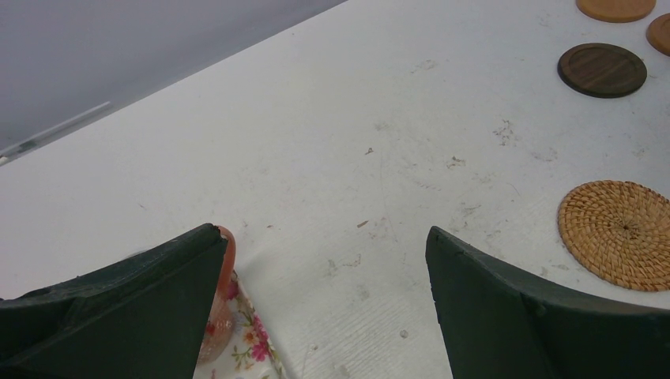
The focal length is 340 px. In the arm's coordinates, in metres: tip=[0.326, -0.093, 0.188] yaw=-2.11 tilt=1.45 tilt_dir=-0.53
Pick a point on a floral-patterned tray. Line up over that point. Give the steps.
Floral-patterned tray: at (247, 361)
Spot straight below the gripper: (354, 322)
Gap right in the picture ≈ -0.093 m
Gap up in the picture ≈ -0.030 m
Picture right, in the arm's axes = (cos(yaw), sin(yaw)) = (cos(-2.11), sin(-2.11)) = (-0.513, -0.858)
Picture up, in the arm's axes = (-sin(yaw), cos(yaw)) = (0.858, -0.513)
Move = gap right × picture right + gap up × picture up = -0.093 × (-0.513, -0.858) + (-0.030) × (0.858, -0.513) = (0.022, 0.095) m
New position = tip + move = (0.326, -0.093) + (0.022, 0.095) = (0.348, 0.002) m
Distance to move = √(0.022² + 0.095²) = 0.098 m
Lined up to begin with (within 0.02 m)? 0.098 ≥ 0.02, so no
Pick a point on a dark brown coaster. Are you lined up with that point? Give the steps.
Dark brown coaster: at (601, 70)
Spot straight below the gripper: (354, 322)
Gap right in the picture ≈ 0.301 m
Gap up in the picture ≈ 0.274 m
Picture right, in the arm's axes = (cos(yaw), sin(yaw)) = (cos(-2.11), sin(-2.11)) = (-0.513, -0.858)
Picture up, in the arm's axes = (-sin(yaw), cos(yaw)) = (0.858, -0.513)
Move = gap right × picture right + gap up × picture up = 0.301 × (-0.513, -0.858) + 0.274 × (0.858, -0.513) = (0.081, -0.399) m
New position = tip + move = (0.326, -0.093) + (0.081, -0.399) = (0.407, -0.492) m
Distance to move = √(0.081² + (-0.399)²) = 0.407 m
Lined up (within 0.02 m)? 0.407 ≥ 0.02, so no
